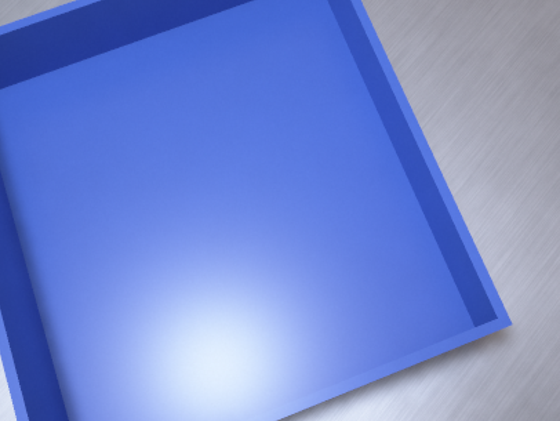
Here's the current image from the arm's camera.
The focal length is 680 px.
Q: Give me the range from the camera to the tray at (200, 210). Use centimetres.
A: around 34.2 centimetres
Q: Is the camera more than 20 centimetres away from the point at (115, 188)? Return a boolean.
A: true
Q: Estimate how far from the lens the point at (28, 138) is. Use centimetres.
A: around 35.8 centimetres
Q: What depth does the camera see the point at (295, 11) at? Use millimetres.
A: around 368 millimetres
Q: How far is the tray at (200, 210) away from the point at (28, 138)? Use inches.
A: around 3.9 inches
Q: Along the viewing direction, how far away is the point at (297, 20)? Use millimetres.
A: around 367 millimetres
